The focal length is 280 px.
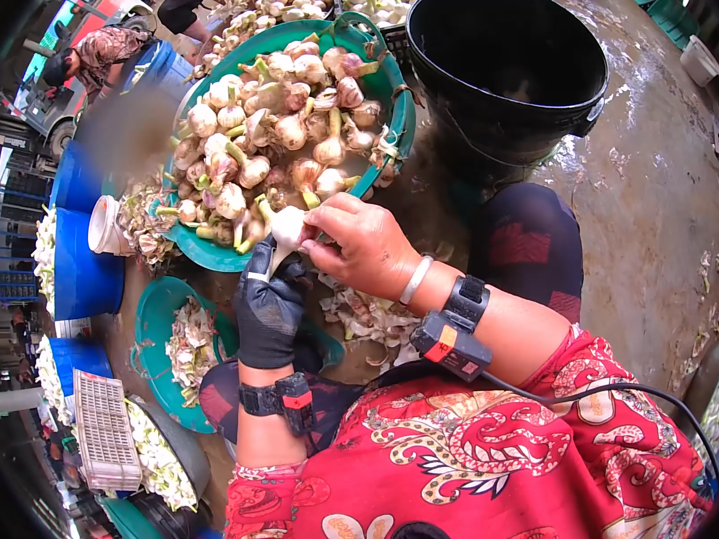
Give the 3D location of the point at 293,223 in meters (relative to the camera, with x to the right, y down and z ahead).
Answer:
(-0.068, -0.047, 0.276)

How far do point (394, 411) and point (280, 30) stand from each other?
27.33 inches

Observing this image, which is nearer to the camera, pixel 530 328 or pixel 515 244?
pixel 530 328

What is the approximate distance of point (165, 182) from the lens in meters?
0.50

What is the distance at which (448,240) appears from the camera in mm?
674

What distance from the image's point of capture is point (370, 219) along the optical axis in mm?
230

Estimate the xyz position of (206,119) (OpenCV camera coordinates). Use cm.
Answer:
(-28.0, -26.7, 38.7)

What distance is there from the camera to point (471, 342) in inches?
8.21

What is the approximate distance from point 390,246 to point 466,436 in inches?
6.64

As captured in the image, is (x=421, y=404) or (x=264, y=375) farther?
(x=264, y=375)

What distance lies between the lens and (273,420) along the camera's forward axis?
27.0 cm

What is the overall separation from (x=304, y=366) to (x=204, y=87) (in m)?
0.70

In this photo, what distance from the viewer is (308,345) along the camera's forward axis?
59.9 cm

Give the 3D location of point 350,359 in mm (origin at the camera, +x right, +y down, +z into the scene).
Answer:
(-26, 254, 753)

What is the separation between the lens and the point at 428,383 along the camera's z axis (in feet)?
0.97

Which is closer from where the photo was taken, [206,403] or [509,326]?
[509,326]

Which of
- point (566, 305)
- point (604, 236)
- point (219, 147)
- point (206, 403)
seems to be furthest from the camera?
point (604, 236)

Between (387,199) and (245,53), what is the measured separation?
545 mm

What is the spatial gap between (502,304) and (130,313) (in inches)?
65.25

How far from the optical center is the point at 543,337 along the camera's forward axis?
20.4 cm

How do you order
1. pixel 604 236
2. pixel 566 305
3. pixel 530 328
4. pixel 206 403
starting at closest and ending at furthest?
pixel 530 328
pixel 566 305
pixel 206 403
pixel 604 236

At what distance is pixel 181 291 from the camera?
848 millimetres

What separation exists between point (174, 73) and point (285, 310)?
1.25 m
